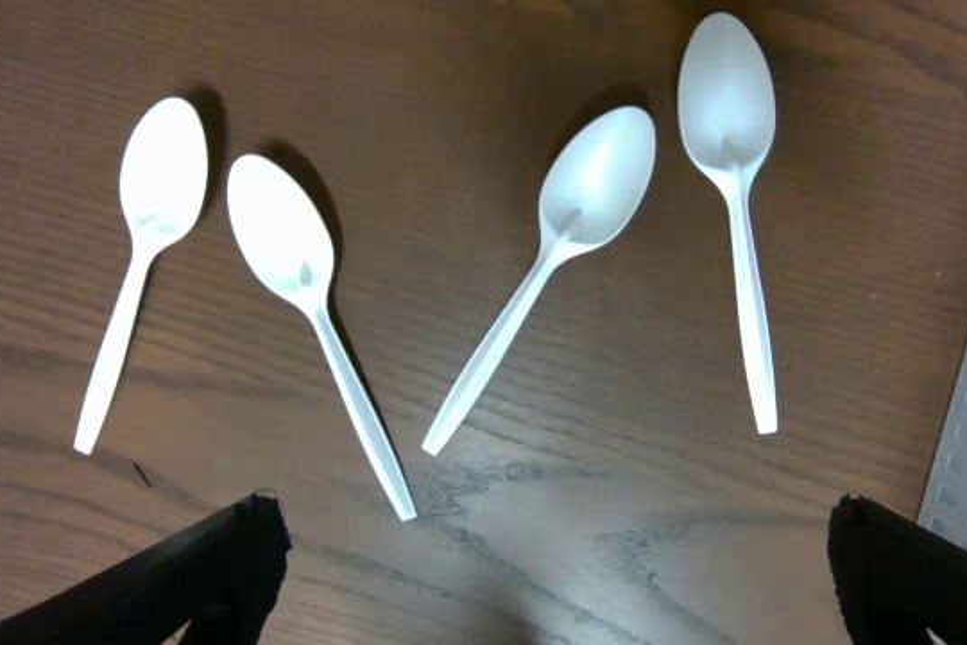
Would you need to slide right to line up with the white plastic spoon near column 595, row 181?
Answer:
yes
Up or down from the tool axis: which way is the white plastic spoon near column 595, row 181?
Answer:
up
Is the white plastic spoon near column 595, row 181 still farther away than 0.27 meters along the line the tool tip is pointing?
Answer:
no
